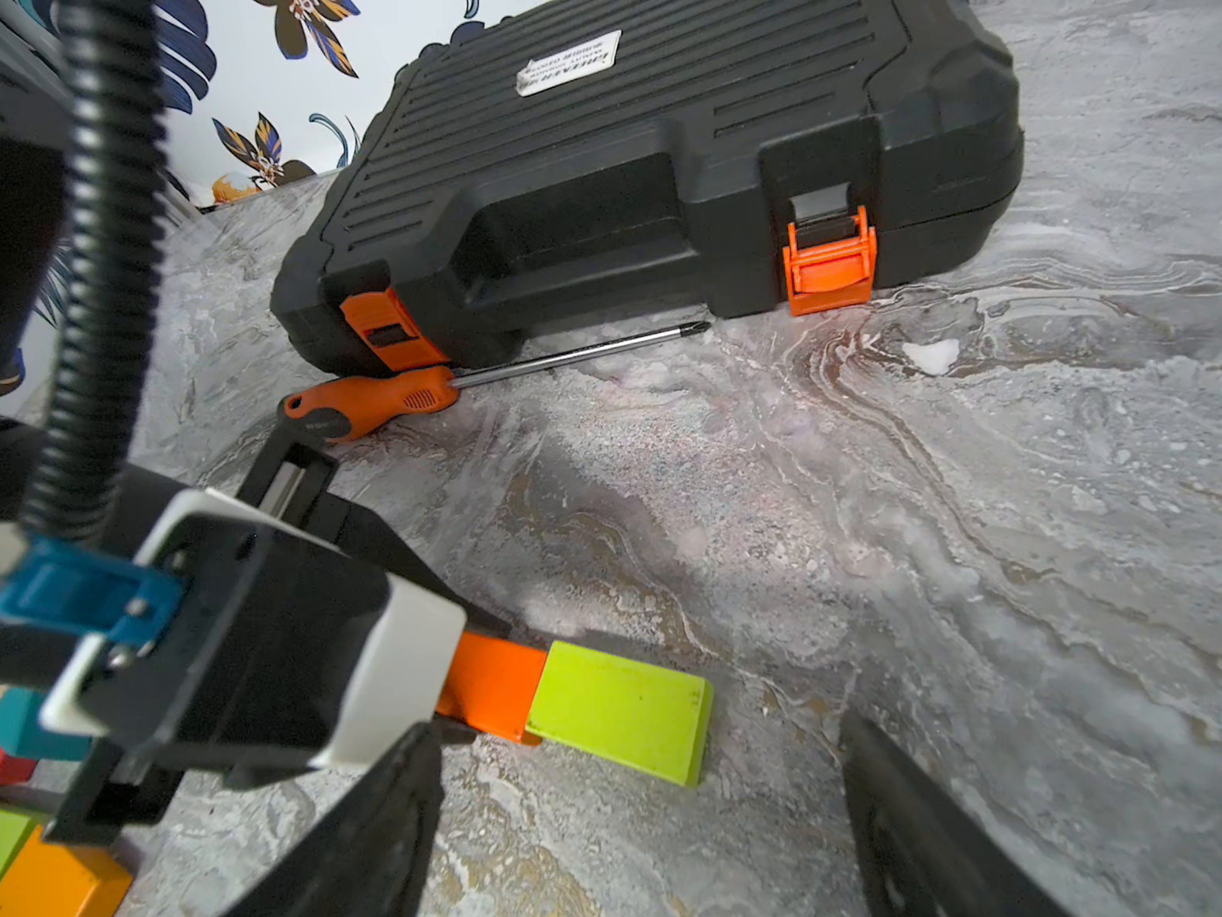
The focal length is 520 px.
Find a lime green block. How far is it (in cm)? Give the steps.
Location: (624, 709)
Edges: (540, 681), (705, 736)
Size in the image = sqrt((705 - 540)^2 + (736 - 681)^2) = 174 px
True size ≈ 6.1 cm
Distance = focal length * true size / size in the image = 520 * 6.1 / 174 = 18.2 cm
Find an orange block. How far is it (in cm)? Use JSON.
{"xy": [495, 673], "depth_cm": 19.4}
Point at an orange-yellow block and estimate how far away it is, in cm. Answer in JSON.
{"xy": [60, 890], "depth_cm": 21.0}
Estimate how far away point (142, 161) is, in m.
0.070
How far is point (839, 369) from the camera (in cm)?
23.5
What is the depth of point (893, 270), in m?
0.231
